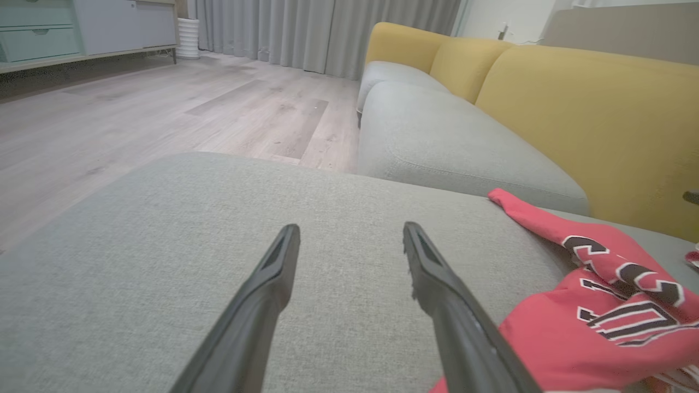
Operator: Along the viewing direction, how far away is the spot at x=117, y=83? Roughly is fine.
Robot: 170 centimetres.
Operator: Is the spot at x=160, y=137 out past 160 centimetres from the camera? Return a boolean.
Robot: False
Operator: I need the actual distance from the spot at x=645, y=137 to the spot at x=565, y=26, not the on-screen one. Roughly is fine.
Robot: 117 centimetres.
